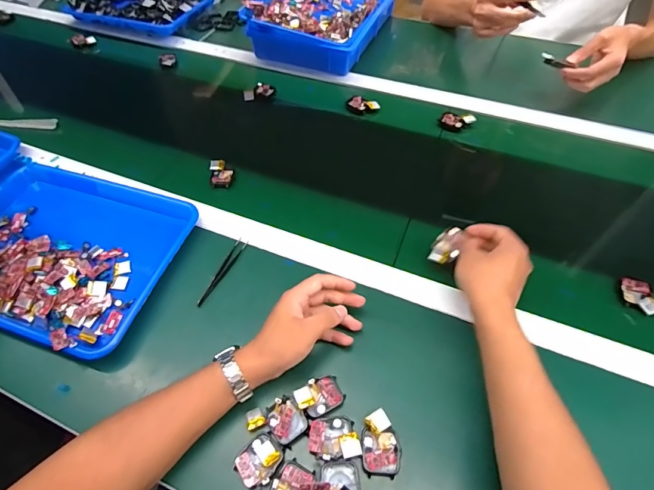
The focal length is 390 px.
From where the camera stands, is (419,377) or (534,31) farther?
(534,31)

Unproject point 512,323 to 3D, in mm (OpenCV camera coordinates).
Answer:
(181, 78, 399)

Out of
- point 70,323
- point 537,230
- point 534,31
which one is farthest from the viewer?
point 537,230

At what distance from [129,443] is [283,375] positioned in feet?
0.546

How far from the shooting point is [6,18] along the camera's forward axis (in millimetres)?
946

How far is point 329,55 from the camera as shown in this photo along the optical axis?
2.543ft

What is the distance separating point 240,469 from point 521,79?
0.986 meters

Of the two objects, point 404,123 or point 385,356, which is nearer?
point 385,356

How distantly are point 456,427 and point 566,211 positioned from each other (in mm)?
898

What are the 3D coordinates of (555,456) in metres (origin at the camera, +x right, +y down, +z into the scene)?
(0.178, 0.166, 0.320)

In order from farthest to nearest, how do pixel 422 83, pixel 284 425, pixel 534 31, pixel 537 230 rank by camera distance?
pixel 537 230 → pixel 534 31 → pixel 422 83 → pixel 284 425

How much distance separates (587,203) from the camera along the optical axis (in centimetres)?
107.8

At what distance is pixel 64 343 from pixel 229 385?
0.208 meters

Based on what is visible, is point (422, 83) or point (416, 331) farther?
point (422, 83)

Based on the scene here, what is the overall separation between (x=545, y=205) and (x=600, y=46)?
1.728ft

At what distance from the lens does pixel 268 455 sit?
15.53 inches

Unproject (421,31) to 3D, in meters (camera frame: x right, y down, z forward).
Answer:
(0.214, -0.490, 0.920)

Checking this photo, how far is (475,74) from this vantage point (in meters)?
0.973

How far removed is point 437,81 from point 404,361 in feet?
1.945

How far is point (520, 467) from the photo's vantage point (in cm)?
33.3

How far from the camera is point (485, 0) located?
72.0 cm

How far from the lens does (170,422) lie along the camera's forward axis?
14.56 inches

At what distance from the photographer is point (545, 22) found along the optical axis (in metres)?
0.919
